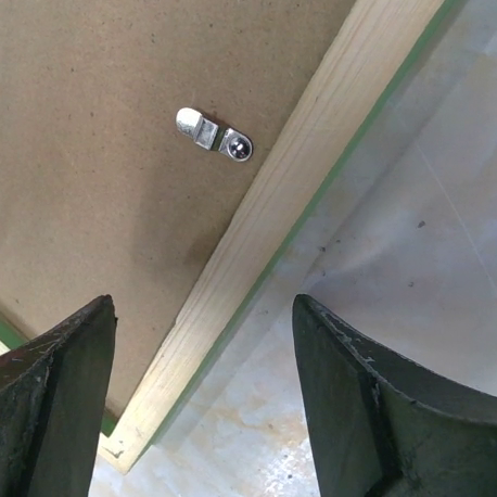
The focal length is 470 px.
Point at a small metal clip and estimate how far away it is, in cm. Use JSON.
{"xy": [195, 127], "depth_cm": 13.2}
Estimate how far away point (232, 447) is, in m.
0.193
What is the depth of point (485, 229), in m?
0.117
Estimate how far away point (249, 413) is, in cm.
18.2
